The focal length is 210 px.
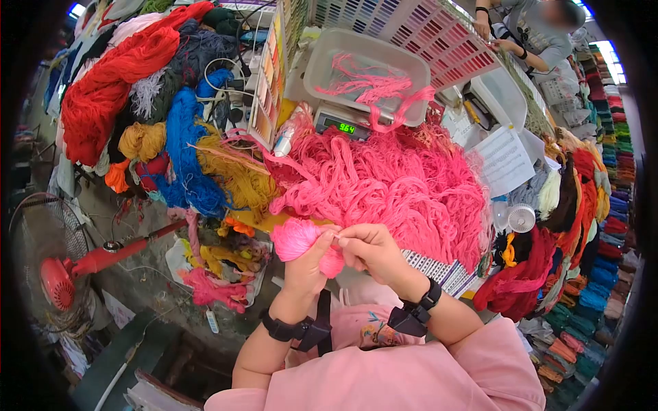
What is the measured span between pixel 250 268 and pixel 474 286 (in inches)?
43.83

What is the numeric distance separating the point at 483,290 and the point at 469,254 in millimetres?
292

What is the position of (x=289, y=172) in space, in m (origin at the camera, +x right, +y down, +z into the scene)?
(-0.098, -0.083, 0.516)

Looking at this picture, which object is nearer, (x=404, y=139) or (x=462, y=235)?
(x=404, y=139)

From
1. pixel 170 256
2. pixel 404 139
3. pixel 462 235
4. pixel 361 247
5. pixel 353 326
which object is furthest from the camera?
pixel 170 256

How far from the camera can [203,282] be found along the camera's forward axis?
3.325 feet

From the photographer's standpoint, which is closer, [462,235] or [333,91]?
[333,91]

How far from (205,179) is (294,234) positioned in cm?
32.8

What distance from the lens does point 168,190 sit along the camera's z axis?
0.454 meters

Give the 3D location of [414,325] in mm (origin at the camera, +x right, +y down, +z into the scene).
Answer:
(117, 164, 240)

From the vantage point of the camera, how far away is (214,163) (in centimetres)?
43.1

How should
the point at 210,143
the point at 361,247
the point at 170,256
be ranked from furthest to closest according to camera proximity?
the point at 170,256 > the point at 210,143 > the point at 361,247

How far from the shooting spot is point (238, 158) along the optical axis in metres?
0.459

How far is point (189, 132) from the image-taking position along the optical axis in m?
0.402

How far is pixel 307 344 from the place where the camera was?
0.937ft

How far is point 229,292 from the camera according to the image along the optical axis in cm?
107.5

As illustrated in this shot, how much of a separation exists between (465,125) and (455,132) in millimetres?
70

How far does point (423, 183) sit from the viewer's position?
473 mm

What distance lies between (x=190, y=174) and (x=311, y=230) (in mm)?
363

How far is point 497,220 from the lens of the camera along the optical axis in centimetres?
64.7

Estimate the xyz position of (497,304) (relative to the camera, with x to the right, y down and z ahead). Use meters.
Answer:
(0.757, 0.444, 0.643)

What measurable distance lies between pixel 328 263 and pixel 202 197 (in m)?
0.368

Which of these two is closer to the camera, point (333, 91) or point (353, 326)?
point (353, 326)
